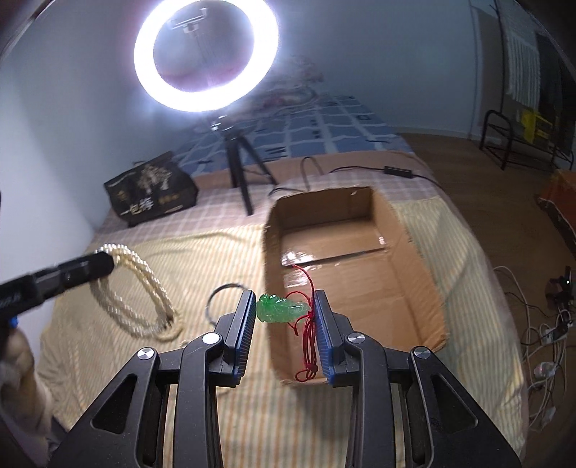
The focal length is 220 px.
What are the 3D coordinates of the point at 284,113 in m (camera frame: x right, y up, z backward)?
(0.008, 0.654, -1.017)

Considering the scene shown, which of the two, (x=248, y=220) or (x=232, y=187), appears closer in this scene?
(x=248, y=220)

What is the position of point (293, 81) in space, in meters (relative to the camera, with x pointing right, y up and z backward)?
(0.049, 0.767, -0.875)

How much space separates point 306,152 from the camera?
628 mm

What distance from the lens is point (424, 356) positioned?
2.39 inches

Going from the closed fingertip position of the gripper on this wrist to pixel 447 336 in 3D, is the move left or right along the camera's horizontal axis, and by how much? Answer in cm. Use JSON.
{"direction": "right", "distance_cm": 15.2}

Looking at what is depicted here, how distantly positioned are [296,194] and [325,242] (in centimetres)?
8.6

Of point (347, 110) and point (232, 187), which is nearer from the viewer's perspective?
point (232, 187)

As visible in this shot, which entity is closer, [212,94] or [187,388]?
[187,388]

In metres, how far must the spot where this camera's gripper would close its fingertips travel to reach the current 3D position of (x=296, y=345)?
0.132

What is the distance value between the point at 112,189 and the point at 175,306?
38.3 centimetres

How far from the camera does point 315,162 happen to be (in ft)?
1.768

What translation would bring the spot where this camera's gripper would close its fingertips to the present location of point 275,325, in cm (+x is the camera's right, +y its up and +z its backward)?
(-1.0, -5.3, -9.0)

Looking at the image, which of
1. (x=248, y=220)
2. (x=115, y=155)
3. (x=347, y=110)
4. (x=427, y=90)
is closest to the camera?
(x=248, y=220)

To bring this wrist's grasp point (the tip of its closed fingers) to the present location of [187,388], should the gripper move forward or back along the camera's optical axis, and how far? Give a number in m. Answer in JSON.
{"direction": "back", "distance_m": 0.077}

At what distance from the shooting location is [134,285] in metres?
0.355

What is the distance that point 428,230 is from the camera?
31.0 cm

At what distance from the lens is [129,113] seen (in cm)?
64.6

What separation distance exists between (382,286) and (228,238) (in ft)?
0.879

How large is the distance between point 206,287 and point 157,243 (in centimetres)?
19.0

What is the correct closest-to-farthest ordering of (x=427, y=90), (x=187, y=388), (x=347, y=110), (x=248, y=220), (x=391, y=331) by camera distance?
1. (x=187, y=388)
2. (x=391, y=331)
3. (x=248, y=220)
4. (x=347, y=110)
5. (x=427, y=90)

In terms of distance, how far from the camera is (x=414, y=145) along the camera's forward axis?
1.276 meters

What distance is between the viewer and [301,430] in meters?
0.169

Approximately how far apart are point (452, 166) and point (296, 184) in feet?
4.037

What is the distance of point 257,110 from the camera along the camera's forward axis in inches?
39.60

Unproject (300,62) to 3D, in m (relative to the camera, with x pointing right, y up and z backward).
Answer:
(0.082, 0.853, -0.815)

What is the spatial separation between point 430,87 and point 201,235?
6.152 ft
